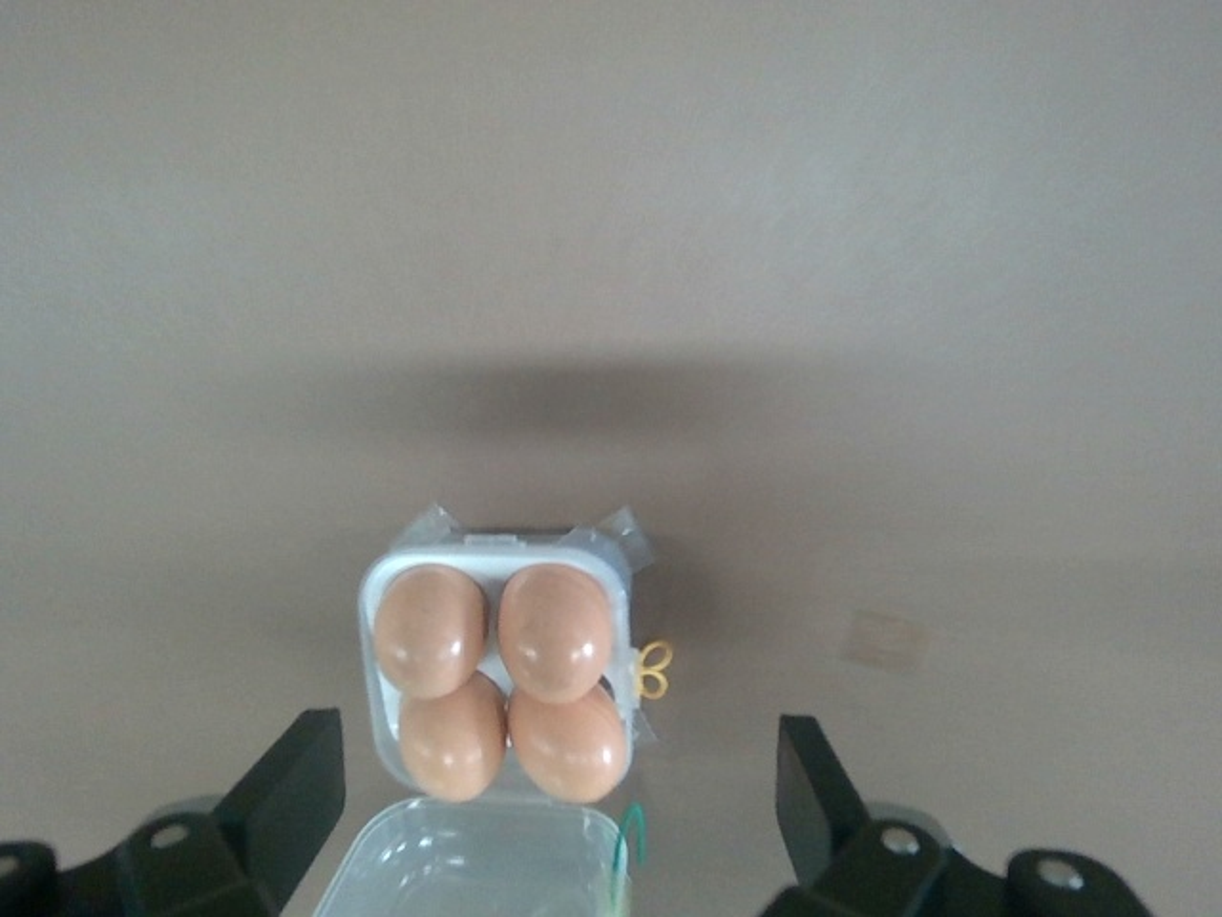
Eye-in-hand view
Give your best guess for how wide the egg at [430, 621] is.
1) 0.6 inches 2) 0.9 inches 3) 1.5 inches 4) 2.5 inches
3
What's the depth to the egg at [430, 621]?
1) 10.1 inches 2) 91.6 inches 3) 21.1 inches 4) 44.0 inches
1
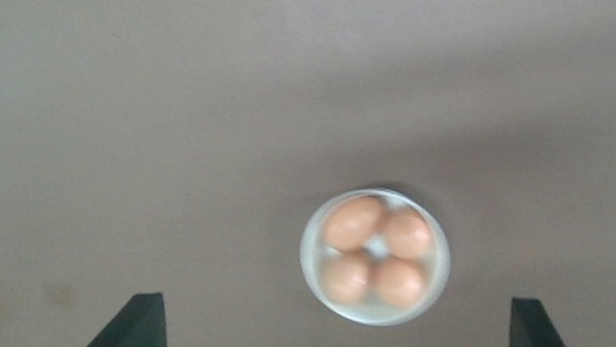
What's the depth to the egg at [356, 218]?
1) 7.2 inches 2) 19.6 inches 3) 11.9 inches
2
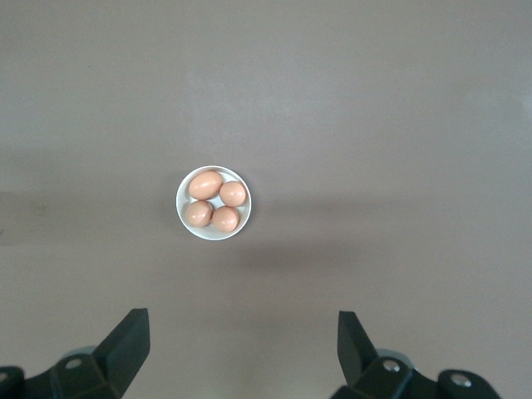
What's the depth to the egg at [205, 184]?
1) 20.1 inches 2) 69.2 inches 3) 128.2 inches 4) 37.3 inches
1
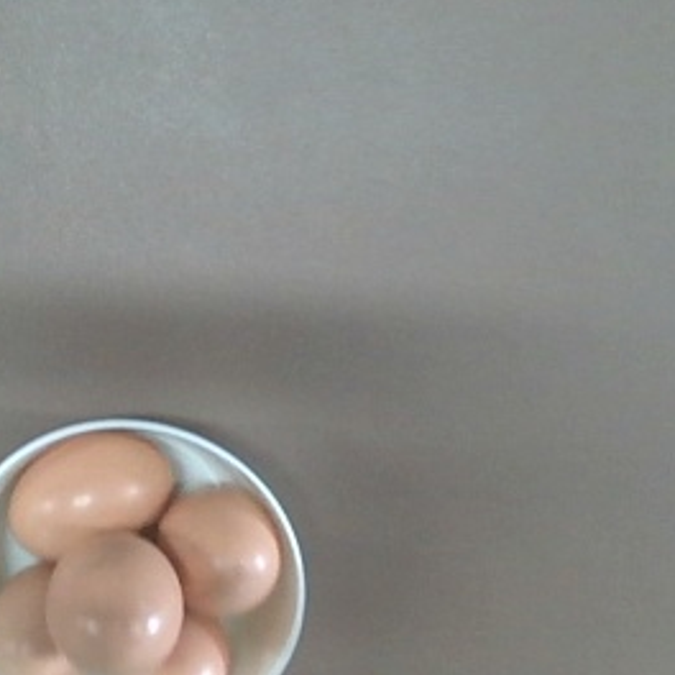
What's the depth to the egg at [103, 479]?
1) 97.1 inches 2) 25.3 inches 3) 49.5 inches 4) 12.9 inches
4
